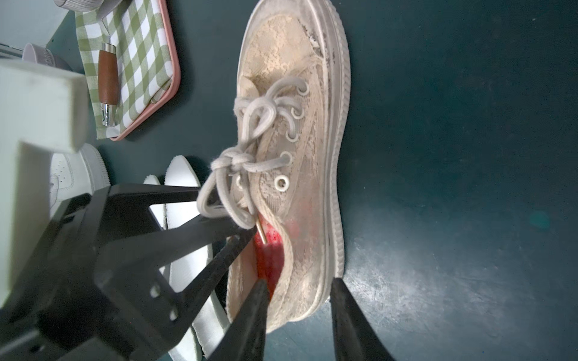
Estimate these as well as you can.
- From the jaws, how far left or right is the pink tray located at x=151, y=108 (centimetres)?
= left 21.5
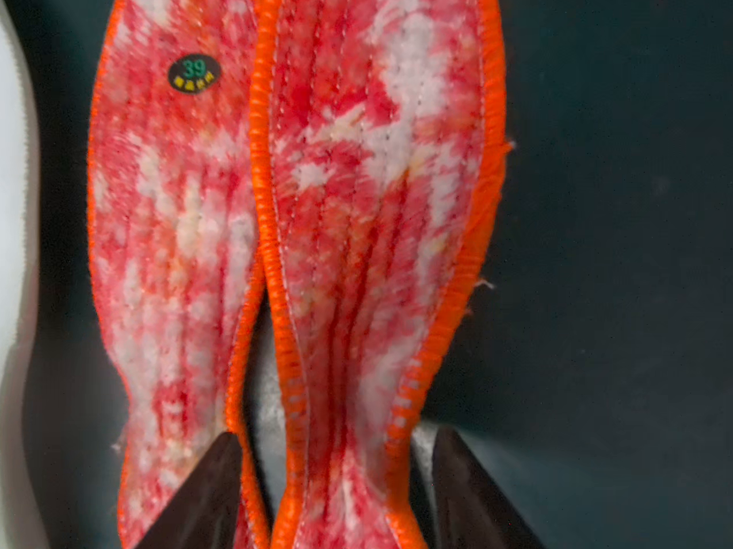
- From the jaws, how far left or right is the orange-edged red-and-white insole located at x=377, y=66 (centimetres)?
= right 1.4
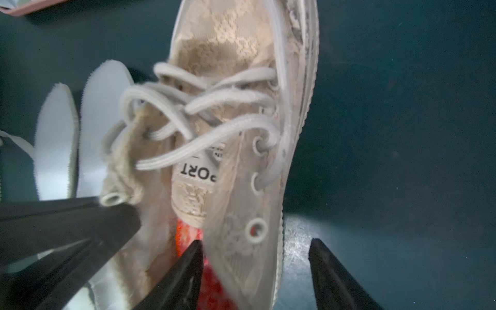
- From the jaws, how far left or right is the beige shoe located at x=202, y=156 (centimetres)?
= left 2.4
